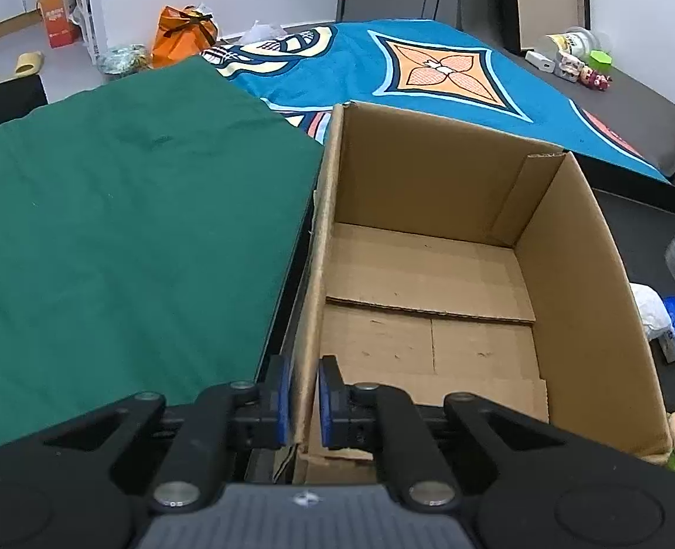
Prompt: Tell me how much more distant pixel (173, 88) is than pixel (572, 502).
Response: 14.5 inches

